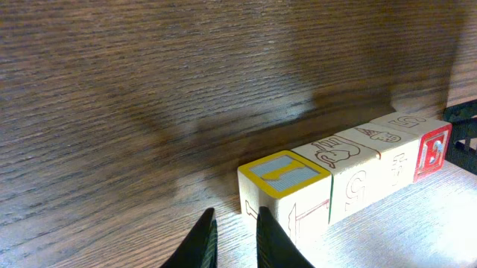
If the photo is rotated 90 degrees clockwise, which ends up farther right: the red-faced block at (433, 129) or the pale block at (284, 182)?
the red-faced block
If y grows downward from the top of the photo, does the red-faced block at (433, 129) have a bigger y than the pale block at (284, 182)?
no
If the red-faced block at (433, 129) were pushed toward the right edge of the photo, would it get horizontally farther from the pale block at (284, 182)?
yes
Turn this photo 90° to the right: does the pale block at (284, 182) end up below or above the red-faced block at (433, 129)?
above
